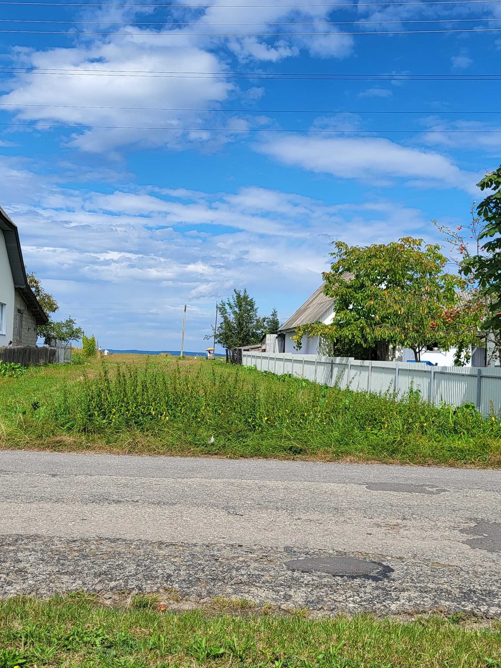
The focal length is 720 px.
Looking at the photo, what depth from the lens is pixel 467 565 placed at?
5.46 metres

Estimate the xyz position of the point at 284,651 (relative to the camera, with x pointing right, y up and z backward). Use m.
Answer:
(0.16, -1.51, -3.46)

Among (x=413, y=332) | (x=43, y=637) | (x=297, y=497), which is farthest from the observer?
(x=413, y=332)

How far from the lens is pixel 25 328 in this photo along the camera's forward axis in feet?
122

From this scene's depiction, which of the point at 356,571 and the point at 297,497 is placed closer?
the point at 356,571

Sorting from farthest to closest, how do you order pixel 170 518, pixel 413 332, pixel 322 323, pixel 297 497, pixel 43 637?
pixel 322 323 → pixel 413 332 → pixel 297 497 → pixel 170 518 → pixel 43 637

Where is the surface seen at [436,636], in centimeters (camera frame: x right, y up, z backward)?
(97, -159, -385)

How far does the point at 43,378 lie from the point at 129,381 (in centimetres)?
1226

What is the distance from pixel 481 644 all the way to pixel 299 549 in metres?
2.06

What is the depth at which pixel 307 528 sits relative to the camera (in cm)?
639

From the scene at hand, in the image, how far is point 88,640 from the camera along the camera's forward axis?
3.44 m

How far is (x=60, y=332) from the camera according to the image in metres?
63.9

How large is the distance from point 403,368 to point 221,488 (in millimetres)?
11747

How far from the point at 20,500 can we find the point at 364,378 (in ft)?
52.4

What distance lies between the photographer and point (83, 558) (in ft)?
16.8

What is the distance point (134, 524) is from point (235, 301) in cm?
6269

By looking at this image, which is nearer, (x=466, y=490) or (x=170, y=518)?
(x=170, y=518)

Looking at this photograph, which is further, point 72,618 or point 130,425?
point 130,425

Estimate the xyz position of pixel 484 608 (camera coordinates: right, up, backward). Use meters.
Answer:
(1.44, -1.71, -4.59)

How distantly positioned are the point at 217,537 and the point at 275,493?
2.18 m

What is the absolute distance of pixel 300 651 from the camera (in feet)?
11.3

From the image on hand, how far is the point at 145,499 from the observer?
736 centimetres

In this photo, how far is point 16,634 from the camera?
3468mm
